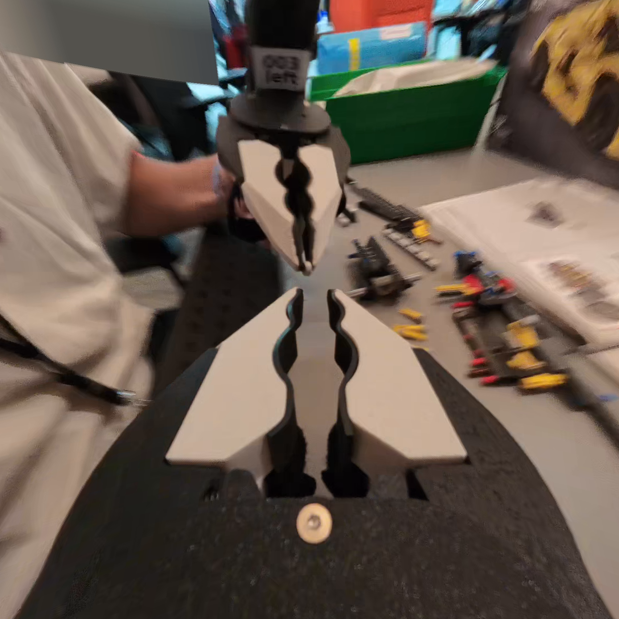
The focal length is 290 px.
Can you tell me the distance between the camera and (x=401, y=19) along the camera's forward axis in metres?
1.110

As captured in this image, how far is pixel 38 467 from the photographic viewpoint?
0.639ft

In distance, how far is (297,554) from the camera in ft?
0.145

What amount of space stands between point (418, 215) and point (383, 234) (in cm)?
5.5

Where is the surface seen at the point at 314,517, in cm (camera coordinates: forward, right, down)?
(5.0, 0.1, 3.7)

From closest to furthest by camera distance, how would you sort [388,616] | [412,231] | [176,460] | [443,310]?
[388,616] → [176,460] → [443,310] → [412,231]

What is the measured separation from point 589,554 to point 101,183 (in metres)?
0.488

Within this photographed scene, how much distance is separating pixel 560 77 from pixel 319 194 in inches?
17.69

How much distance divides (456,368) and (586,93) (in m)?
0.416

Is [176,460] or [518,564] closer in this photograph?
[518,564]

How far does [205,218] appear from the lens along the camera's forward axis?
0.379 metres

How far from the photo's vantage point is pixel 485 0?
2554mm

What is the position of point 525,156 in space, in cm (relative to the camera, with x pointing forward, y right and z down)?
(45.4, 33.8, -23.8)

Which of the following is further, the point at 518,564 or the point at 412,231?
the point at 412,231

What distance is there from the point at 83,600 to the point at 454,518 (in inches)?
2.26

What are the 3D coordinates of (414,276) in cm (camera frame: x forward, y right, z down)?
(27.2, 10.0, -3.0)

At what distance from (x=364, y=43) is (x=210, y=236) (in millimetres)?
1073

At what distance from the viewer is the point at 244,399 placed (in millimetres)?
77

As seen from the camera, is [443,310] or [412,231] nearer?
[443,310]

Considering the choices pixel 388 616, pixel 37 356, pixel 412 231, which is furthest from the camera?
pixel 412 231

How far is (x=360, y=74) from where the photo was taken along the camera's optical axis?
0.592 m

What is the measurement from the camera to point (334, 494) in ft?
0.557

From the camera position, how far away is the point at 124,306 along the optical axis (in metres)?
0.336
